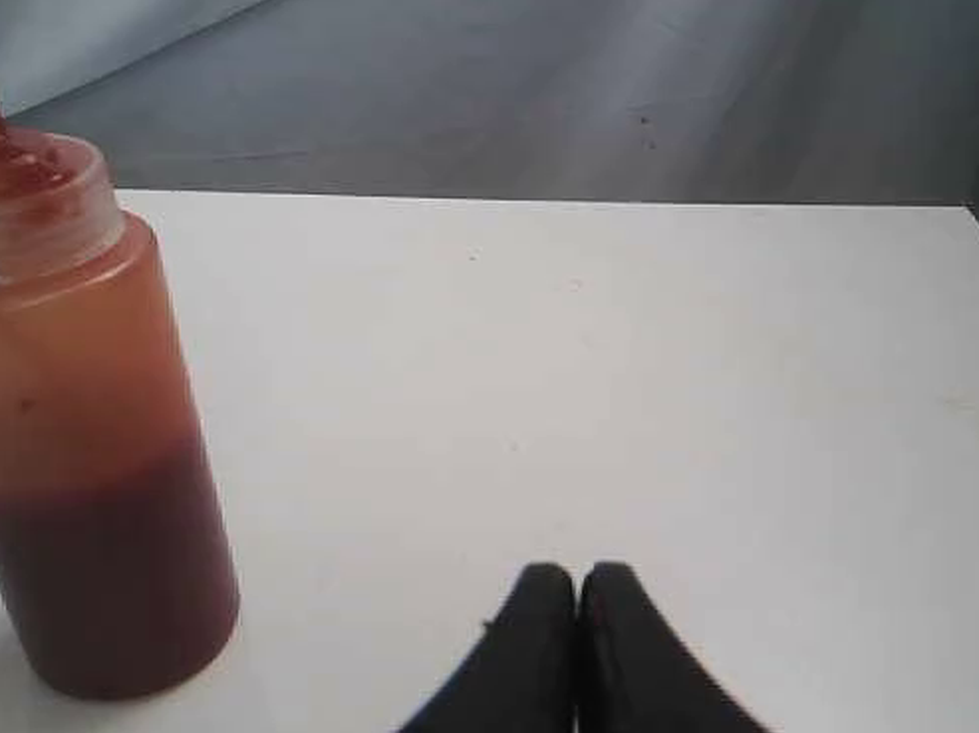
Query: Sliding a ruler held flat across the picture from its top edge downward, which of the bottle near (60, 410) or the red sauce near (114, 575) does the ruler reach first?
Result: the bottle
Query: After a vertical flip of this frame, where would the red sauce appear: left or right?
Result: left
Query: On which side should I place a label so it stays clear of the red sauce, right or left?
Result: right
Query: If paint floods the photo upward from the bottom, does the bottle near (60, 410) stay clear of it longer than the red sauce?
Result: yes
Query: After mirroring the image left-to-right, on which side of the gripper, right or left, would the bottle near (60, 410) sit?
Result: right
